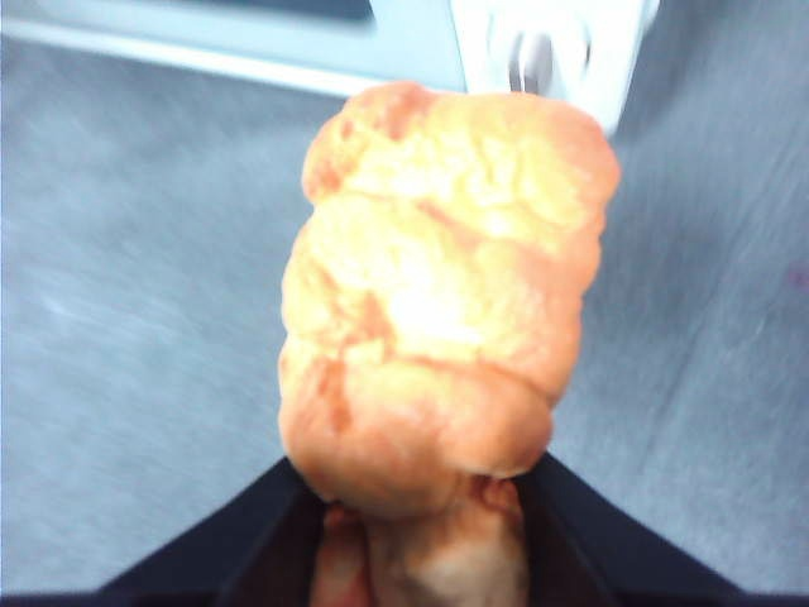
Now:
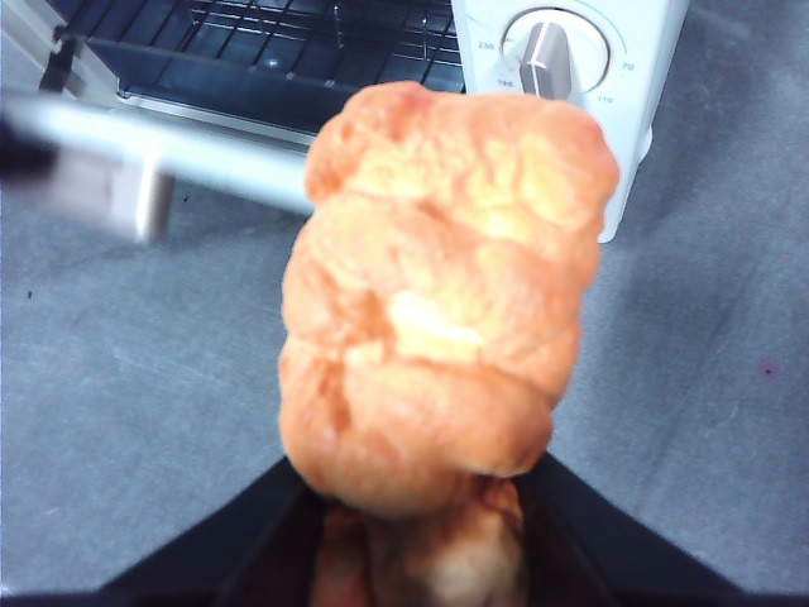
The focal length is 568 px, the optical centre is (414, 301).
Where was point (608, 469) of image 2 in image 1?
[615, 403]
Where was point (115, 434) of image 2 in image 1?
[54, 397]
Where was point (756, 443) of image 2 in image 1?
[786, 363]
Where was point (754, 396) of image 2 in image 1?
[782, 309]
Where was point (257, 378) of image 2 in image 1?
[208, 325]
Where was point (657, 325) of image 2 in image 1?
[668, 234]
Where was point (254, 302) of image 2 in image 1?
[199, 237]
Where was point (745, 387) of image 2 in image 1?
[772, 299]
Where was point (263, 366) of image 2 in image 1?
[215, 310]
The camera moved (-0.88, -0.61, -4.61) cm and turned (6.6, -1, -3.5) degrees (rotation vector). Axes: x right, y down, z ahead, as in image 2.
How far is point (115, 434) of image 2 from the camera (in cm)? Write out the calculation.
Same point in image 1: (54, 397)
Lens distortion: small
Corrected for the turn = (54, 397) rotated by (-6.6, 1, 3.5) degrees = (52, 442)
Parallax in x = 52 - 115 = -63 px
Pixels from centre = 52 - 414 = -362 px
Depth = (focal length * move right - pixels from centre * move ahead) / parallax = (568 * (-0.88) - (-362) * (-4.61)) / (-63) = (-499.84 - 1668.82) / (-63) = -2168.66 / (-63) = 34.4 cm
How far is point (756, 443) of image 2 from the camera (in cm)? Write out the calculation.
Same point in image 1: (786, 363)
Lens distortion: small
Corrected for the turn = (786, 363) rotated by (-6.6, 1, 3.5) degrees = (802, 455)
Parallax in x = 802 - 756 = 46 px
Pixels from centre = 802 - 414 = 388 px
Depth = (focal length * move right - pixels from centre * move ahead) / parallax = (568 * (-0.88) - 388 * (-4.61)) / 46 = (-499.84 - (-1788.68)) / 46 = 1288.84 / 46 = 28.0 cm
